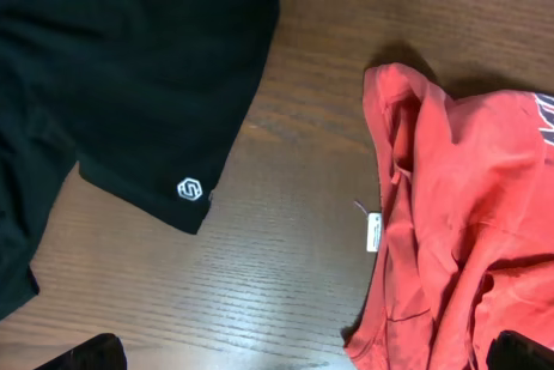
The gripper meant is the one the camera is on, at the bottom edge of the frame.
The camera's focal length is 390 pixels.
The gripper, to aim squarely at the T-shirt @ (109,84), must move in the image up.
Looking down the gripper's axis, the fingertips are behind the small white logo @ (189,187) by 20.9 cm.
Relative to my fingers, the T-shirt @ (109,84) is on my left.
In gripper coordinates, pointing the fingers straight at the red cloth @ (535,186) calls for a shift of 17.5 cm right and 3.8 cm down.
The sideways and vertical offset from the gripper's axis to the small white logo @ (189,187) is 9.2 cm left and 4.1 cm down.
